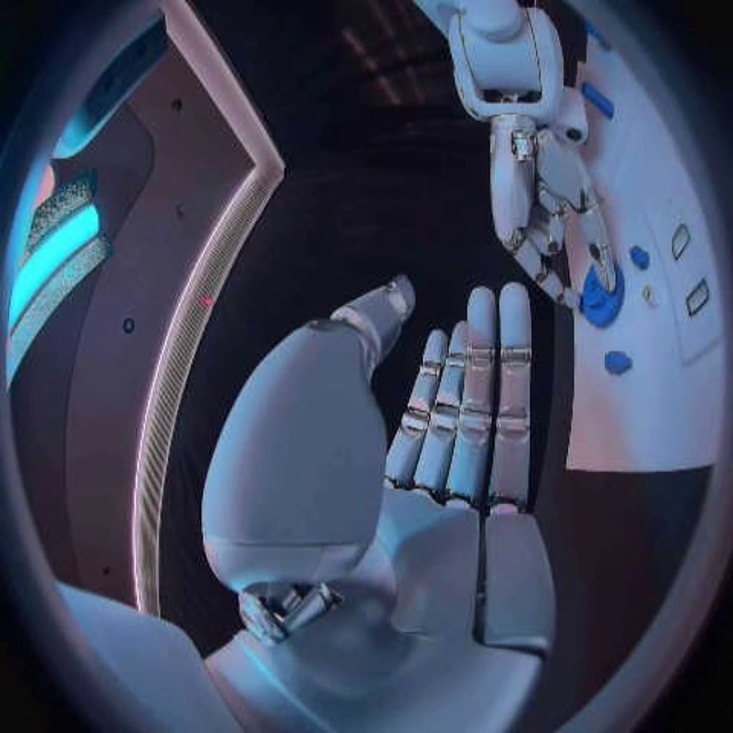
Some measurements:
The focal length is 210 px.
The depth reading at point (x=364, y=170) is 1067 millimetres.
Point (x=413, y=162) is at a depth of 956 millimetres.
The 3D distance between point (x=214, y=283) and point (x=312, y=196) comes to 820 millimetres.
